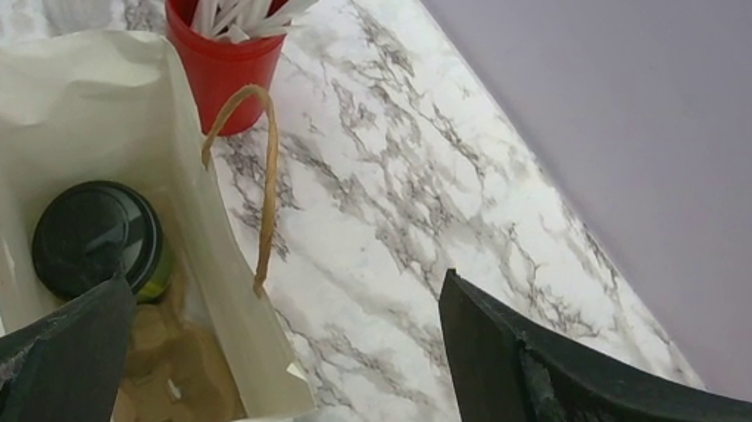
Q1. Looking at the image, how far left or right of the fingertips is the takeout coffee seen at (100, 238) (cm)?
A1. left: 13.6cm

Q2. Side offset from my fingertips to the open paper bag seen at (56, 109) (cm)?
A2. left: 13.9cm

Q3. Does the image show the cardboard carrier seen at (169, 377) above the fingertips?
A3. no

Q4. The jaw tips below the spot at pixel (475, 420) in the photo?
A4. no

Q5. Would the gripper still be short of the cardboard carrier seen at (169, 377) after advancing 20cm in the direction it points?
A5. no

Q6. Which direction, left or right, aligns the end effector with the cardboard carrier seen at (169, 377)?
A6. left

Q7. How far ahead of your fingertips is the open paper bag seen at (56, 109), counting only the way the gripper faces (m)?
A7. about 0.182m

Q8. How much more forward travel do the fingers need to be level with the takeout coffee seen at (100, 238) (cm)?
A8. about 16.3cm

